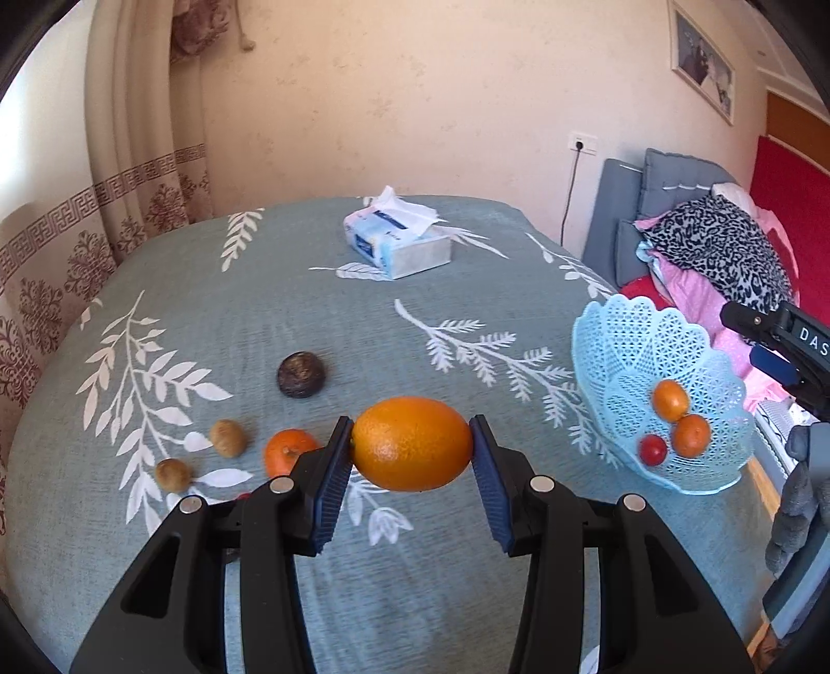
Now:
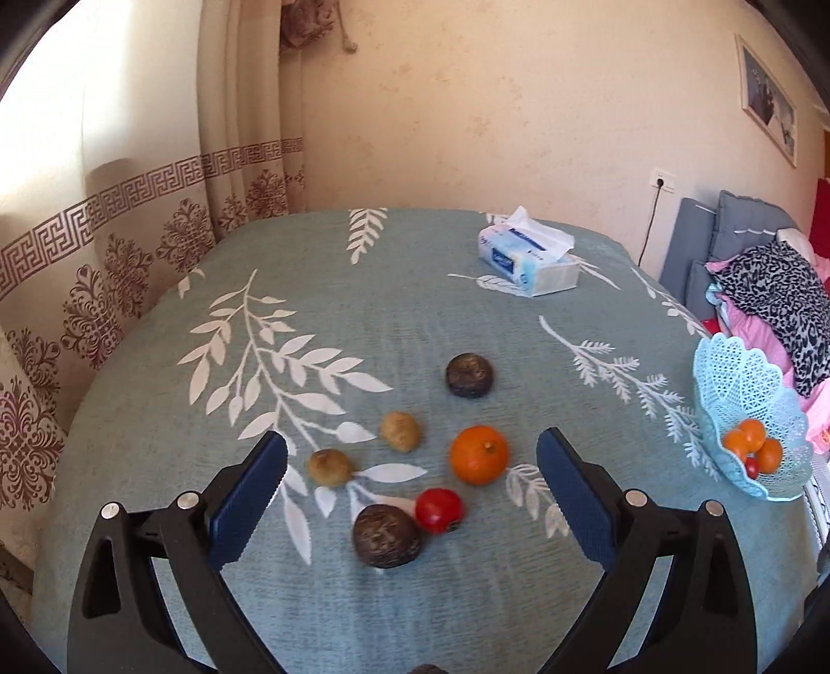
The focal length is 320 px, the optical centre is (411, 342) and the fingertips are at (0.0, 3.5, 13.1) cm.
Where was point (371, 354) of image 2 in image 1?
[218, 364]
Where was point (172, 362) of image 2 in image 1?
[72, 392]
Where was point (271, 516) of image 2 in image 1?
[137, 522]
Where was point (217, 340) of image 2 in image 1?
[103, 367]
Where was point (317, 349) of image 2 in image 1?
[177, 364]
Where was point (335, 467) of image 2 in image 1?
[171, 476]
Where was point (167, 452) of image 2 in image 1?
[71, 475]
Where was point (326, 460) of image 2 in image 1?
[164, 470]
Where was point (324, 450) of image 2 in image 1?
[166, 460]
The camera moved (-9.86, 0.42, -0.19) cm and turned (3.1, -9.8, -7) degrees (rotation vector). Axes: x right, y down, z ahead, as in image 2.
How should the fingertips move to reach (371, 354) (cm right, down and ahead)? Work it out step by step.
Match in image 1: (218, 364)
Lens distortion: too large to triangulate
Depth by eye ≈ 28.8 cm
Right of the camera = (x - centre x) × depth / focal length = (371 - 411) × 28.8 / 320 = -3.6 cm
Down from the camera = (y - centre y) × depth / focal length = (354 - 342) × 28.8 / 320 = 1.1 cm
Offset = (right, down, depth) - fingertips = (-3.6, 1.1, 28.8) - (0.0, 3.5, 13.1) = (-3.6, -2.4, 15.7) cm
If I closed now, would that point be between the fingertips? no
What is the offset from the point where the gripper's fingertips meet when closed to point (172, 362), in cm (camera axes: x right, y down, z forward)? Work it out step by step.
Match in image 1: (72, 392)
Lens distortion: too large to triangulate
Depth by eye ≈ 25.0 cm
Right of the camera ≈ -23.5 cm
Down from the camera ≈ 2.0 cm
Offset = (right, down, depth) - fingertips = (-23.5, 2.0, 25.0) - (0.0, 3.5, 13.1) = (-23.5, -1.5, 11.9) cm
If I closed now, would that point be between the fingertips? no
